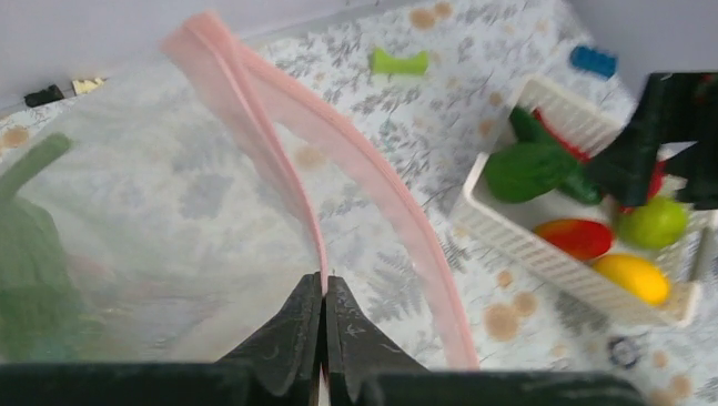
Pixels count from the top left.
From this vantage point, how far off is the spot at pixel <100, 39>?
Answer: 54.9 centimetres
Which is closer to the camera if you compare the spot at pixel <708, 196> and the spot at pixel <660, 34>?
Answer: the spot at pixel <708, 196>
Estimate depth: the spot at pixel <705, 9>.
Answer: 65.8 centimetres
